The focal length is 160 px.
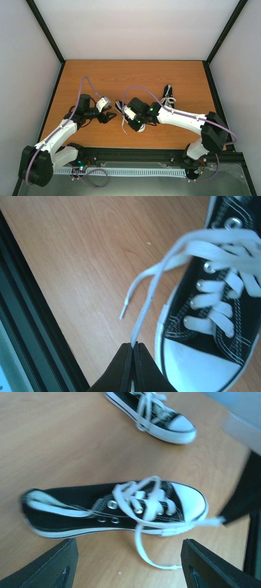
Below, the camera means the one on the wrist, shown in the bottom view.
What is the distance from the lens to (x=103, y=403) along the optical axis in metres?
0.400

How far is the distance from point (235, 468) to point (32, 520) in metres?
0.425

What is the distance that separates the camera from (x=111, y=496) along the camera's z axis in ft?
0.628

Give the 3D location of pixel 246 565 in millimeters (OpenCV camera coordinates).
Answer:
(182, 119, 256)

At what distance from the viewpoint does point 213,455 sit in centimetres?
39.6

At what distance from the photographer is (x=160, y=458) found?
34.1cm

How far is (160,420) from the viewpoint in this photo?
0.360 metres

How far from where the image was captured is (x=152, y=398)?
0.352 meters

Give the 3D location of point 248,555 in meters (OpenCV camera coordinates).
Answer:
(0.195, 0.108, 0.269)

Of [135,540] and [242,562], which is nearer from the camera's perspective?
[135,540]

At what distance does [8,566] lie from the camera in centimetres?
17.9

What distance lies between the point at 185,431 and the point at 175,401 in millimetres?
204

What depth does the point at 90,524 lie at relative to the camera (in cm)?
19.7

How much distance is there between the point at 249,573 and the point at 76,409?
1.463 ft

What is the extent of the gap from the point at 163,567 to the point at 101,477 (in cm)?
16.6

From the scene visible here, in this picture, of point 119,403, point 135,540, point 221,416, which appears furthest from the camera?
point 221,416

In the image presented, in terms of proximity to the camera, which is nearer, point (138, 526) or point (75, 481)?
point (138, 526)

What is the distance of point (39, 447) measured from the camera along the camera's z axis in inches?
10.98

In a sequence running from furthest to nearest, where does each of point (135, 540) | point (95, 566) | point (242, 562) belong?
point (242, 562) > point (135, 540) > point (95, 566)

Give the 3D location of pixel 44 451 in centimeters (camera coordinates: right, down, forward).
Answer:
(-14.8, -6.6, 27.7)

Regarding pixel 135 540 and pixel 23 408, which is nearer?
pixel 135 540

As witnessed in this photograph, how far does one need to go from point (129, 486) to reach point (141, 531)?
2.39 inches

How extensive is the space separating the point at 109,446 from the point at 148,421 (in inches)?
4.31
